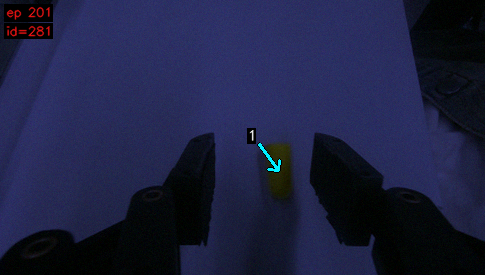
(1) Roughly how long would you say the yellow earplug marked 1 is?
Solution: About 1.0 in.
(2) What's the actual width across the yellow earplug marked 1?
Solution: About 0.4 in.
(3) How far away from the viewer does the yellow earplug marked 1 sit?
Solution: About 4.5 in.
